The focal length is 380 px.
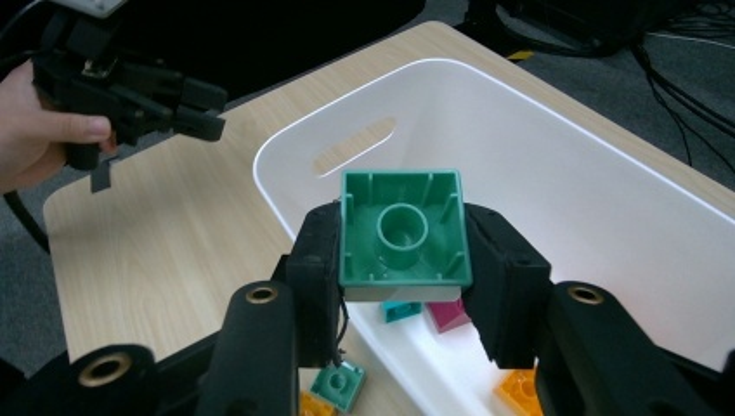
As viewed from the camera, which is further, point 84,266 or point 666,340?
point 84,266

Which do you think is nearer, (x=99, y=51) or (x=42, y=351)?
(x=99, y=51)

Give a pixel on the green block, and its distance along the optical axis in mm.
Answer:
[403,229], 103 mm

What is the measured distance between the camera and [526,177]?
0.29 meters

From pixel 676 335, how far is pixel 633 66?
5.376ft

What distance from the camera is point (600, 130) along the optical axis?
43.7 cm

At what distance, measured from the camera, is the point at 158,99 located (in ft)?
1.20

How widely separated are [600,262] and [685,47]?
1.82 metres

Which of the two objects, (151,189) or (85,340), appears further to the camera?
(151,189)

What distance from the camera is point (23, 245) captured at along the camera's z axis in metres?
1.16

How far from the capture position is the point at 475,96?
289mm

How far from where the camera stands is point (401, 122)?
0.32 m

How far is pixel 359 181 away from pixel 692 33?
2124 mm

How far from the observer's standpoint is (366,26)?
107.3 cm

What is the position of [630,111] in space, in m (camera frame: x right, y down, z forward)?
(0.943, -0.343, 1.339)

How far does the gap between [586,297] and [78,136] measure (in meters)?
0.35

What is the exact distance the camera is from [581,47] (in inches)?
60.40

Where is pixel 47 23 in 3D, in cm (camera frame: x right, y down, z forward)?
(-23.2, -13.4, 27.3)
